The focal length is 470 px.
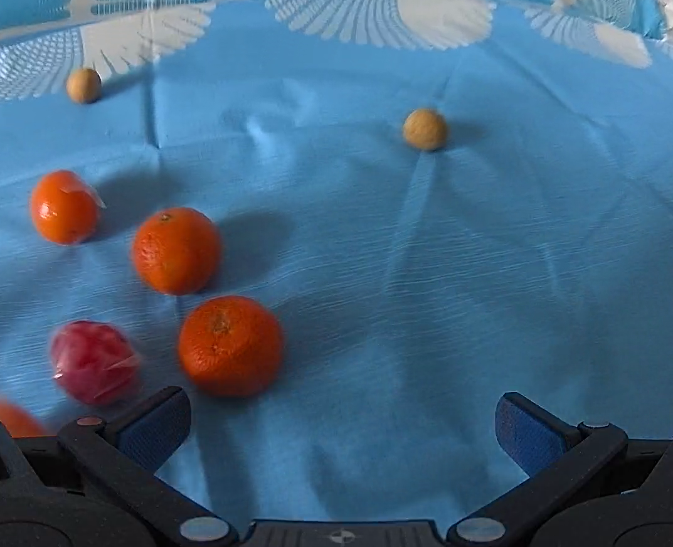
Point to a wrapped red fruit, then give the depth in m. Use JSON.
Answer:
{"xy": [95, 362], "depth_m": 0.142}

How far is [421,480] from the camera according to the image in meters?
0.143

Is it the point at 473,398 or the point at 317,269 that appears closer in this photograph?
the point at 473,398

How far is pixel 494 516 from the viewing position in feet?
0.195

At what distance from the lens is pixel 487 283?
0.206 meters

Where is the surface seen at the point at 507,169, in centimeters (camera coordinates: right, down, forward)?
(10.3, -6.3, 26.7)

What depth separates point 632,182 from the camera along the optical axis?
282mm

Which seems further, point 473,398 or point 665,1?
point 665,1

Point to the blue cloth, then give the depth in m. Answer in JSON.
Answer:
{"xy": [474, 303], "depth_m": 0.197}

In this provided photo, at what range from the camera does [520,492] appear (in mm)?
65

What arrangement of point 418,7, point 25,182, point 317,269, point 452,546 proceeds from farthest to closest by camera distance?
point 418,7 > point 25,182 > point 317,269 > point 452,546

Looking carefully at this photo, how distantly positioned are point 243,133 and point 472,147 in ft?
0.460

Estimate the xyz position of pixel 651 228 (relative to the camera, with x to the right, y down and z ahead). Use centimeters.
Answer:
(20.1, -3.0, 25.1)

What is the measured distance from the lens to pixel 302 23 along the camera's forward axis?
379mm

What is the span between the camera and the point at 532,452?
0.340 feet

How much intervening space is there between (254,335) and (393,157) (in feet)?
0.498

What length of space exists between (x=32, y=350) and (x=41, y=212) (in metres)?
0.068

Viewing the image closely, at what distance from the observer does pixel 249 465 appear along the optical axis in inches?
5.62

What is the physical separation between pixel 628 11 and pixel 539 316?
26.42 inches
